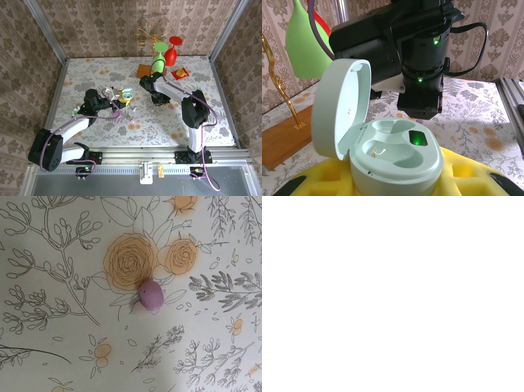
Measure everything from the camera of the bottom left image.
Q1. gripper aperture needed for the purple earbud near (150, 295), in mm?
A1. Looks like 16 mm.

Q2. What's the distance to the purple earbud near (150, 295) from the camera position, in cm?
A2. The depth is 17.7 cm.

